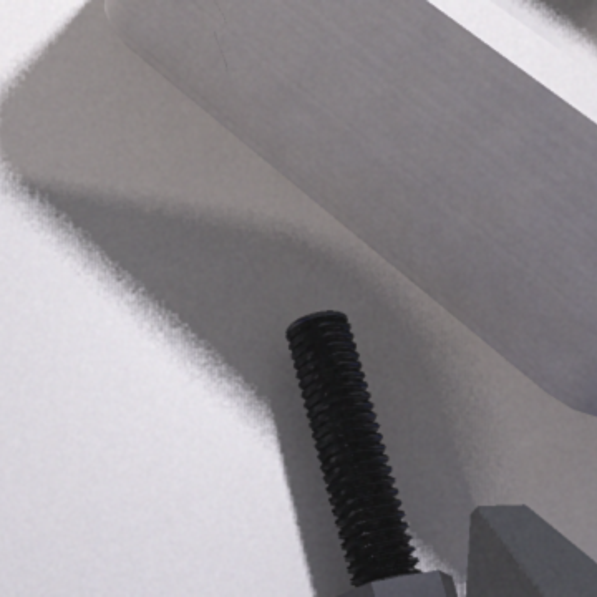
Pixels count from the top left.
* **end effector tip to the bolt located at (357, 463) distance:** 6.5 cm.
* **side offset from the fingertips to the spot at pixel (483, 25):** 5.2 cm to the right.
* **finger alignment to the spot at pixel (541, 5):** 9.1 cm to the right, then 5.7 cm up.
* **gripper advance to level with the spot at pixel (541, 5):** 14.5 cm.
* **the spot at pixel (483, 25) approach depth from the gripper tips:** 5.6 cm.
